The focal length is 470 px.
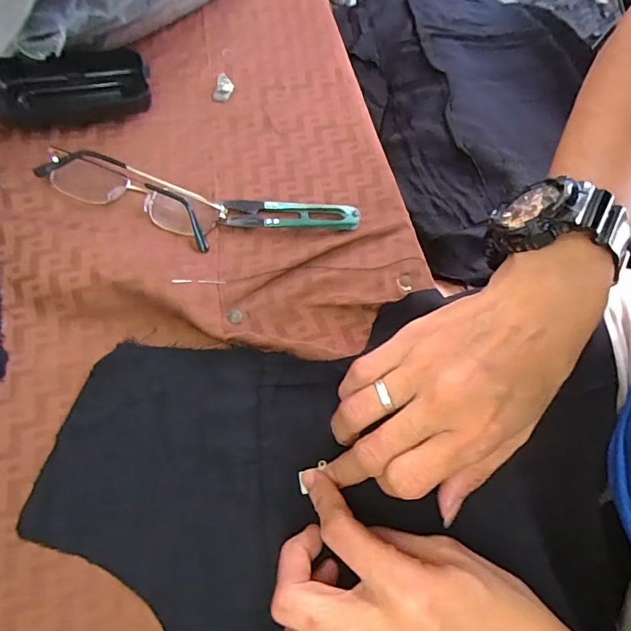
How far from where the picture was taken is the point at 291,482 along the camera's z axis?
27.4cm

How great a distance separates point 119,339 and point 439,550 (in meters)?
0.221

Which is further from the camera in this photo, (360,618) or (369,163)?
(369,163)

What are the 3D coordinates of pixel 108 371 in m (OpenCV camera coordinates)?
(-0.125, 0.034, 0.287)

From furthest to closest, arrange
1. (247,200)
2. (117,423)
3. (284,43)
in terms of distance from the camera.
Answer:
(284,43), (247,200), (117,423)

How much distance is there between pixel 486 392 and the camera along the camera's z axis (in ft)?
0.724

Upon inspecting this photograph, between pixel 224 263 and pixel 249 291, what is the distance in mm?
27

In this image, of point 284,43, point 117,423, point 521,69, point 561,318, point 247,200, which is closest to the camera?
point 561,318

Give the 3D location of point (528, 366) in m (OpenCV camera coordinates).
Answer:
(0.103, 0.025, 0.230)

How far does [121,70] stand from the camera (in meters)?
0.371

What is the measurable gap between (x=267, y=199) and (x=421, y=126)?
245mm

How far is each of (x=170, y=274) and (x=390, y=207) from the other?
0.168m

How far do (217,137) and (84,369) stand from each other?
0.200 metres

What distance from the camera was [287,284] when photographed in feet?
1.058

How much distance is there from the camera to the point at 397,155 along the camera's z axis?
0.504 meters

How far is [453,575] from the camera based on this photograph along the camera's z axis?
21.7 cm

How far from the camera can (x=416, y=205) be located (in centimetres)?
48.1

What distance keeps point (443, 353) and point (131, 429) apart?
0.182m

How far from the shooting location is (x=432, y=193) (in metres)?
0.485

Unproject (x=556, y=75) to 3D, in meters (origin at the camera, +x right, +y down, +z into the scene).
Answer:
(0.278, -0.276, 0.546)

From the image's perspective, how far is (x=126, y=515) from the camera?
26.0cm

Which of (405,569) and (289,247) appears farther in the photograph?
(289,247)

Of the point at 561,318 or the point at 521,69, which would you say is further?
the point at 521,69
